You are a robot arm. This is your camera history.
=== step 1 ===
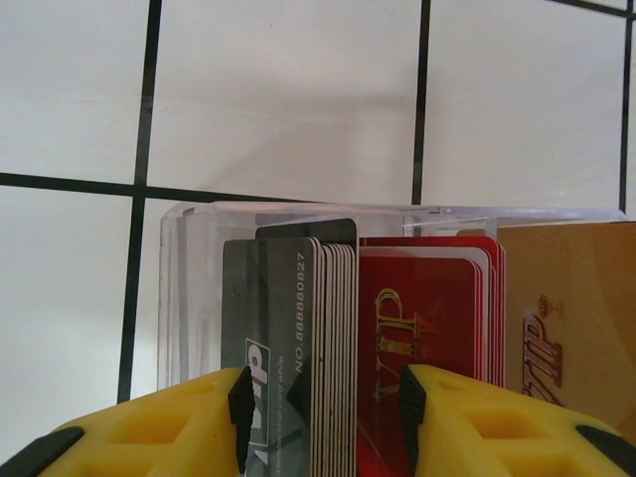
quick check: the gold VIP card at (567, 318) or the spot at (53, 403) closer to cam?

The gold VIP card at (567, 318)

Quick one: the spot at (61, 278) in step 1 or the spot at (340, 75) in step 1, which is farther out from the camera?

The spot at (340, 75) in step 1

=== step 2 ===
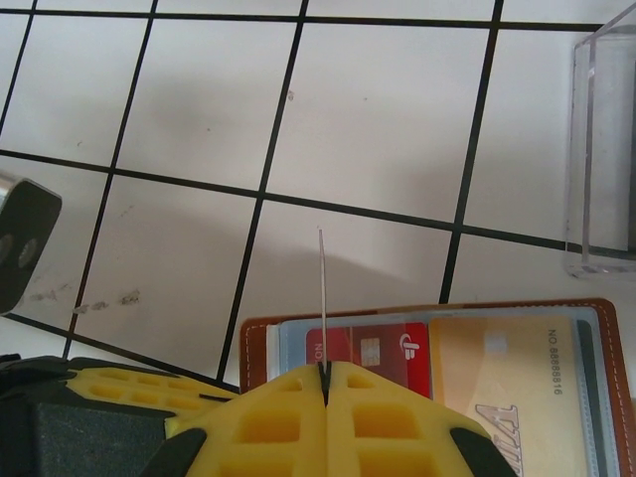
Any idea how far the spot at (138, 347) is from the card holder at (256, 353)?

Roughly 7.3 cm

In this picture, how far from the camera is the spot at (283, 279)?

Roughly 19.8 cm

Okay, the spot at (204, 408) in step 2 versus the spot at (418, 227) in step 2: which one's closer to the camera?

The spot at (204, 408) in step 2

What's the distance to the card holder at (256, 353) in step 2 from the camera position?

Roughly 19.2 cm

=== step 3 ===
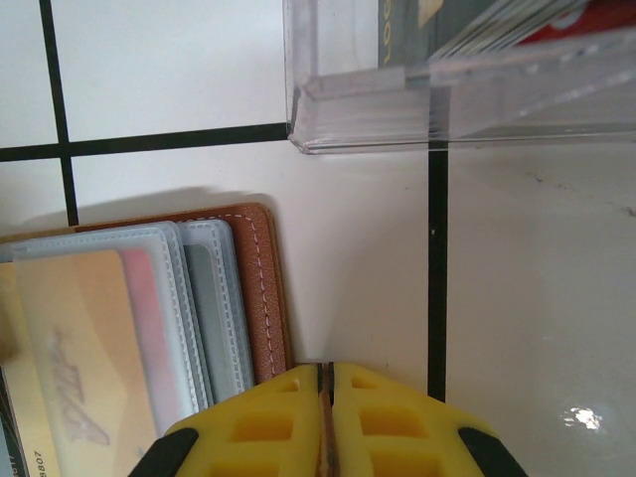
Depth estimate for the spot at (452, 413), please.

Roughly 6.8 cm

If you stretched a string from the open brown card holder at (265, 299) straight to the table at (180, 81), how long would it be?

Roughly 5.7 cm

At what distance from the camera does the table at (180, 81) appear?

Roughly 9.5 cm

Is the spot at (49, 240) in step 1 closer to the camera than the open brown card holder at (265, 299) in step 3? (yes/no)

No

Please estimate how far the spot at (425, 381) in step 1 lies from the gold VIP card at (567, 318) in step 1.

Roughly 4.1 cm

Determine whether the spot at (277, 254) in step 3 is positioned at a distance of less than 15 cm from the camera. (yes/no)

Yes

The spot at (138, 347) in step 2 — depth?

Roughly 21.5 cm

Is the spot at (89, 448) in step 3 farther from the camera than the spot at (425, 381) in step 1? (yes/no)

Yes

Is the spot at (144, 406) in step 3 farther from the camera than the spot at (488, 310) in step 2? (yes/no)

No

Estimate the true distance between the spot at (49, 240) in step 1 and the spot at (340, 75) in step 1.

Roughly 11.5 cm

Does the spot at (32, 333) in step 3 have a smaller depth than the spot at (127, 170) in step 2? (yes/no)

Yes

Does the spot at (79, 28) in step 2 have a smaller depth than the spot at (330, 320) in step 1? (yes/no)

No

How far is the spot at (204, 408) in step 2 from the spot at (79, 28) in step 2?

Roughly 26.2 cm

